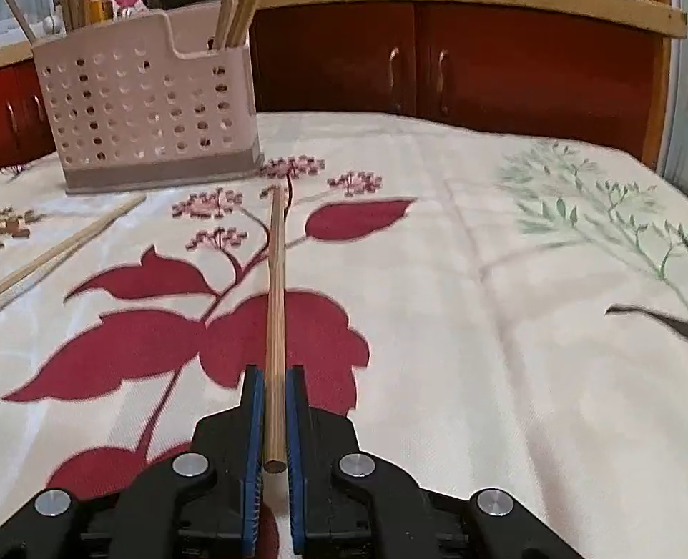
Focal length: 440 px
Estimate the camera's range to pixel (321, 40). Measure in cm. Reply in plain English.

Pixel (321, 40) sits 70.1 cm from the camera.

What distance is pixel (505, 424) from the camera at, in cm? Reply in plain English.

Pixel (505, 424) is at a depth of 14.5 cm.

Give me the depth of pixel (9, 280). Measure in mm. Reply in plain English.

Relative to the camera, pixel (9, 280) sits at a depth of 215 mm.

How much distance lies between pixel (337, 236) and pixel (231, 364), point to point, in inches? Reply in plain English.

The estimated distance from pixel (231, 364) to pixel (337, 236) is 4.5 in.

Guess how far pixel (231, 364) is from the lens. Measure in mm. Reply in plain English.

In this image, the depth of pixel (231, 364) is roughly 172 mm.

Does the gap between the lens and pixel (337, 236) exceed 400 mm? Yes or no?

no

